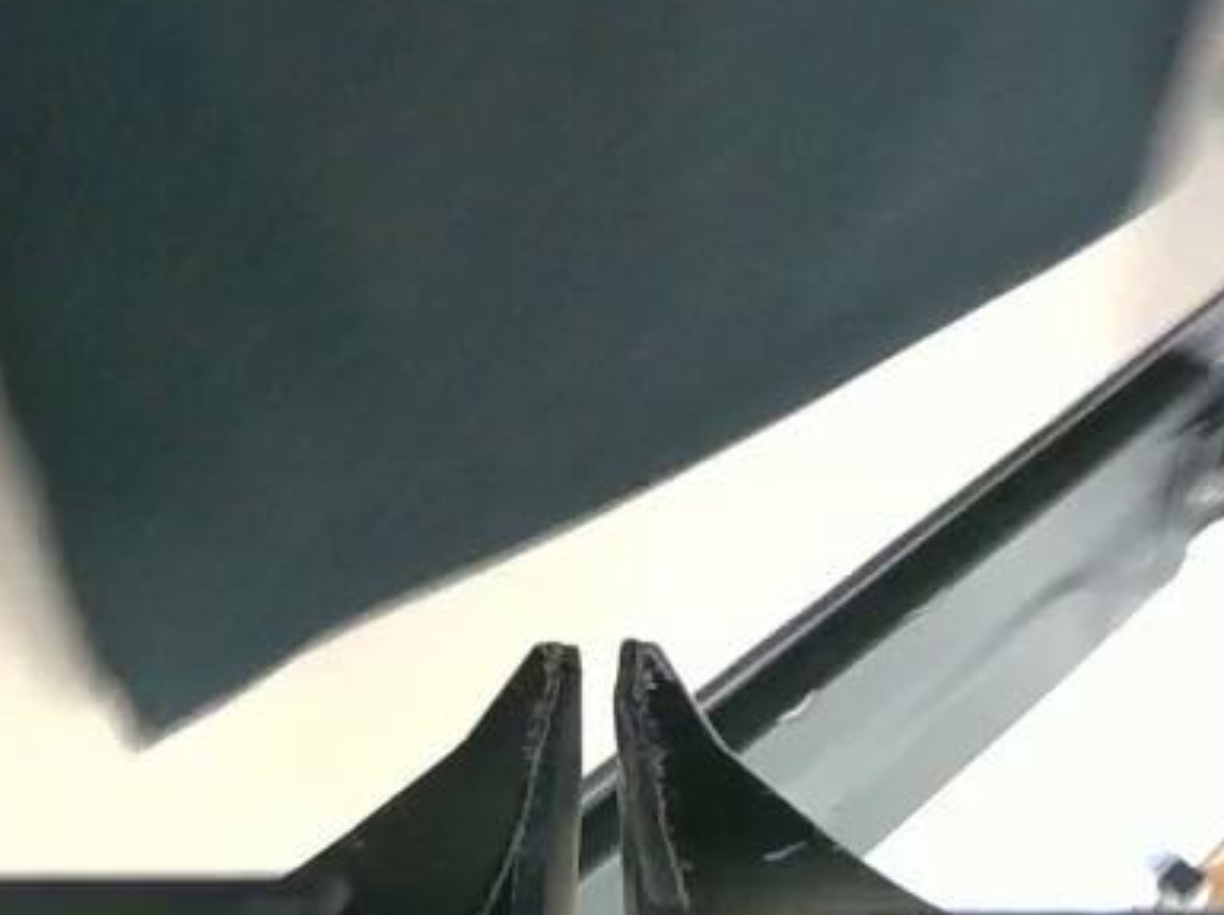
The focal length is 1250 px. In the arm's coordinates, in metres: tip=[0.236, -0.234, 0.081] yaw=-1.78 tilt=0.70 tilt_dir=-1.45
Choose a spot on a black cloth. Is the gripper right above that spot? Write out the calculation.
Black cloth: at (433, 138)
Spot straight below the gripper: (352, 450)
Gap right in the image ≈ 0.017 m
Gap up in the image ≈ 0.045 m
Image right, in the arm's axes = (cos(yaw), sin(yaw)) = (cos(-1.78), sin(-1.78)) = (-0.208, -0.978)
Image up, in the arm's axes = (-sin(yaw), cos(yaw)) = (0.978, -0.208)
Move = gap right * image right + gap up * image up = 0.017 * (-0.208, -0.978) + 0.045 * (0.978, -0.208) = (0.040, -0.026) m
Goal = tip + move = (0.236, -0.234) + (0.040, -0.026) = (0.276, -0.260) m
Distance to move = sqrt(0.040^2 + (-0.026)^2) = 0.048 m
Lined up (within 0.02 m)? 0.048 >= 0.02, so no
